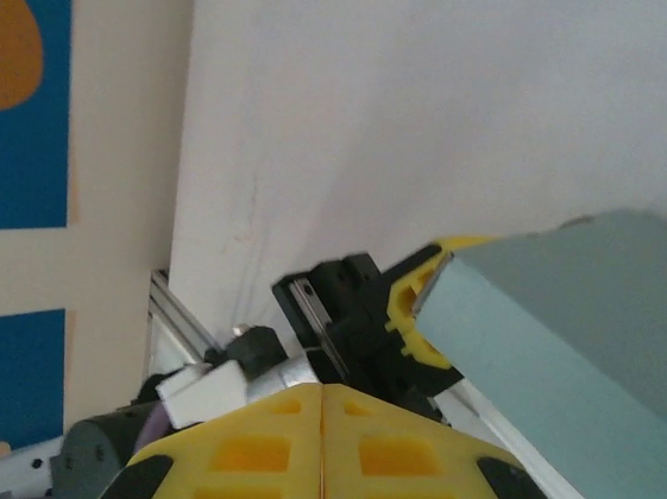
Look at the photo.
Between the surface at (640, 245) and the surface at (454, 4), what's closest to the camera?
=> The surface at (640, 245).
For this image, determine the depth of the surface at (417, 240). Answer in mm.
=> 333 millimeters.
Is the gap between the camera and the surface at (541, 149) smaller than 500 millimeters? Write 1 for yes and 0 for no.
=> 1
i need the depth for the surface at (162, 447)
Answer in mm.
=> 66 millimeters.
